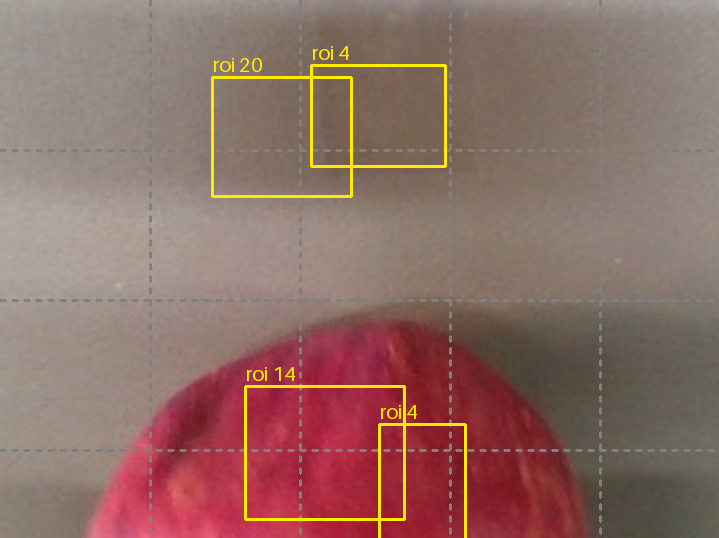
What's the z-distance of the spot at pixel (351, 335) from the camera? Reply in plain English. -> Depth: 133 mm.
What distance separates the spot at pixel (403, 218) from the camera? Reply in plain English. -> About 156 mm from the camera.
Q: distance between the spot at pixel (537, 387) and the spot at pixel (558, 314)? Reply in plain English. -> That's roughly 13 mm.
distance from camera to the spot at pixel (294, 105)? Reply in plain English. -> 153 mm or so.
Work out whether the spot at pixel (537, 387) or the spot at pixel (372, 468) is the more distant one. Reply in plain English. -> The spot at pixel (537, 387) is further.
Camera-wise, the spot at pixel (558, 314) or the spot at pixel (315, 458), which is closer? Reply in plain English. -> The spot at pixel (315, 458) sits closer.
